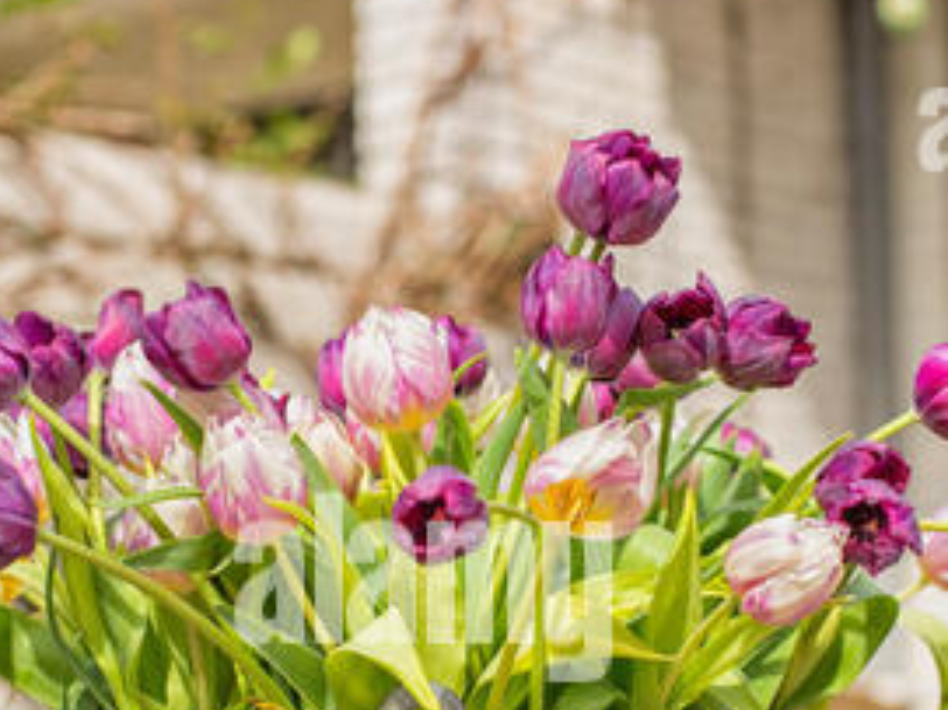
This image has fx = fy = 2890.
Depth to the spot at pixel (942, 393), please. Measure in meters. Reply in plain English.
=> From the lens, the spot at pixel (942, 393) is about 1.25 m away.
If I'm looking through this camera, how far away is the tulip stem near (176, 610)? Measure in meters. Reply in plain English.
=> The distance between the lens and the tulip stem near (176, 610) is 1.26 m.
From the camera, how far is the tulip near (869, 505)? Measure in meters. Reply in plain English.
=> The picture puts the tulip near (869, 505) at a depth of 1.22 m.
